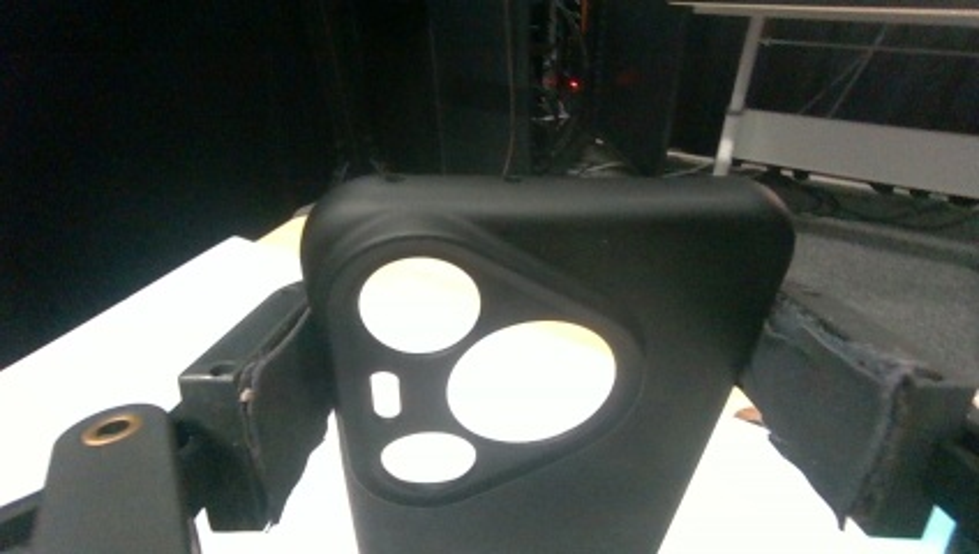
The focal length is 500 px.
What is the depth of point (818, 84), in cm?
142.6
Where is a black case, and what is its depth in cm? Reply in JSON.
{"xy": [640, 259], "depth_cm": 7.6}
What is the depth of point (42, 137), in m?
0.86
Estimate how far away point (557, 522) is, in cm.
10.1
